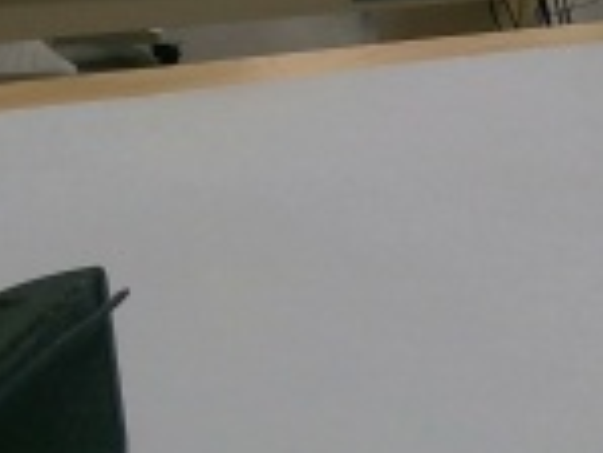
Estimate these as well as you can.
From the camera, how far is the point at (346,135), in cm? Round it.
about 42 cm
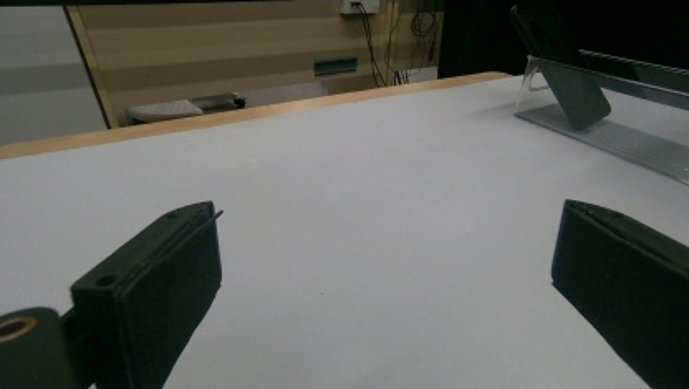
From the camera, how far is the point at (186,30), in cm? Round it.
about 124 cm
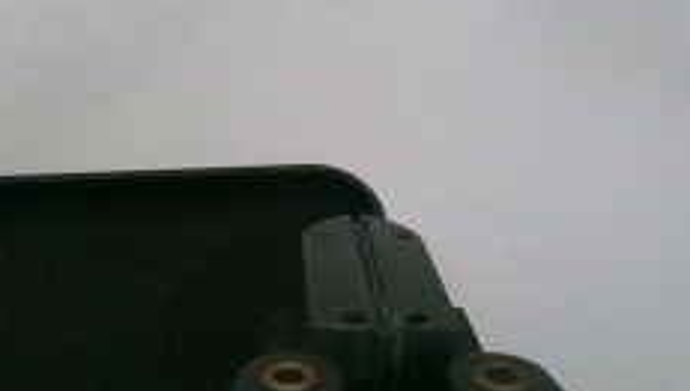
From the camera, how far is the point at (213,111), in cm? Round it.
about 13 cm
